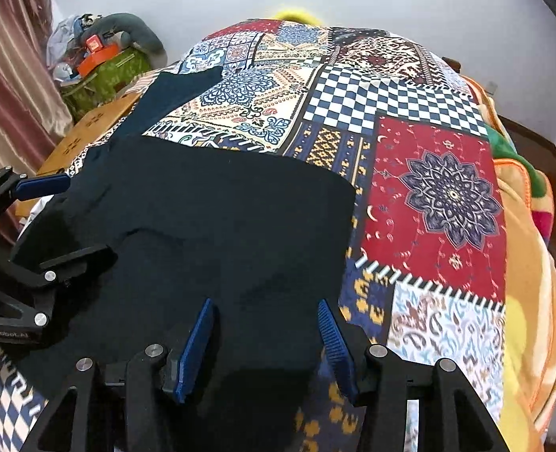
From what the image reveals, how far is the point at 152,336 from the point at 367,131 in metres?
0.288

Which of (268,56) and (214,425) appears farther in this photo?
(268,56)

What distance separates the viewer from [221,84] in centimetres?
30.2

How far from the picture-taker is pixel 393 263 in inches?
6.91

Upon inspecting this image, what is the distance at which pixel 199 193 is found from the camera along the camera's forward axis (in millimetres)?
162

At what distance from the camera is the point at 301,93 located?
0.289 m

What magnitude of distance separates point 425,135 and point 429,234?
0.467ft

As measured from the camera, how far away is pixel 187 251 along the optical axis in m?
0.138

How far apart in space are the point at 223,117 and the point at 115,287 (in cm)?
22.8

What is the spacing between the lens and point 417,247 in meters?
0.182

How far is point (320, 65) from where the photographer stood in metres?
0.321

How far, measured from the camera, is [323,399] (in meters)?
0.102

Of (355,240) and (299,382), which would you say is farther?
(355,240)

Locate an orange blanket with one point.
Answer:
(526,267)

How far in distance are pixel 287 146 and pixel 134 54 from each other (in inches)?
65.67

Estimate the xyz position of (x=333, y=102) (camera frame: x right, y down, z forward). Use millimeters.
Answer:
(74, -162, 286)

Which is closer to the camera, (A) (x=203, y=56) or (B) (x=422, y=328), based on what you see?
(B) (x=422, y=328)

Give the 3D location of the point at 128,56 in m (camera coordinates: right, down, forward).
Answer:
(-0.930, -1.130, 1.079)
